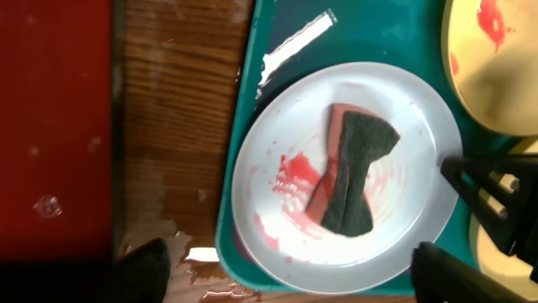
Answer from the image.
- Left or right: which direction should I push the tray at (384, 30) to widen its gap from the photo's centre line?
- right
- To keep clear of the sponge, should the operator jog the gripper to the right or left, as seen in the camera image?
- left
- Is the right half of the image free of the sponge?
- no
